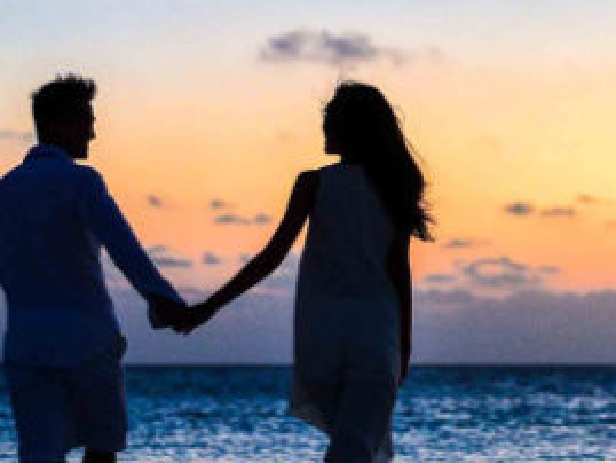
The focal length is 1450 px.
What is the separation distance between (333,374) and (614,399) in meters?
45.2

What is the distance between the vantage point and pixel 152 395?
5467 centimetres

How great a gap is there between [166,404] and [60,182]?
40.2 m

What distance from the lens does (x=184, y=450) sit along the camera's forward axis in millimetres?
21527

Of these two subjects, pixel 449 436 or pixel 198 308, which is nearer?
pixel 198 308

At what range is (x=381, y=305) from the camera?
5.77 metres

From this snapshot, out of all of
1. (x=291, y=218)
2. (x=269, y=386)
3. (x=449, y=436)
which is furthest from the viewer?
(x=269, y=386)

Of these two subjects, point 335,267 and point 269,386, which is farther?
point 269,386

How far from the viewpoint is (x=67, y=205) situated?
582cm

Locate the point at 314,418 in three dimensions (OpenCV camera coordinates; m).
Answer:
(0.03, 0.75, 5.87)

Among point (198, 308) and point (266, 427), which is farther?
point (266, 427)

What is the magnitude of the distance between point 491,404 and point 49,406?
3931 cm

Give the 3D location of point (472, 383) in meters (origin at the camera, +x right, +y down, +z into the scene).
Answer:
(7.88, 7.31, 68.97)

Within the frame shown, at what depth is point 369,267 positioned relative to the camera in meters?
5.75

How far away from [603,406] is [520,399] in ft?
19.8

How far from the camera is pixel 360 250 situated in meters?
5.74

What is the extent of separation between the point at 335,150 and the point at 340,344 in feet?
2.60

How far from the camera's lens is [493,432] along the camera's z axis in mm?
27631

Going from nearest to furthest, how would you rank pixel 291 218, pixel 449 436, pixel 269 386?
pixel 291 218 → pixel 449 436 → pixel 269 386

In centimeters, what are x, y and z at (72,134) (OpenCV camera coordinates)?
(-95, -39, 605)

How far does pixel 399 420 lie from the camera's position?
32.5 metres

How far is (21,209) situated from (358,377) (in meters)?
1.47

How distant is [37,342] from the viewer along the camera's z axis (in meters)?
5.81
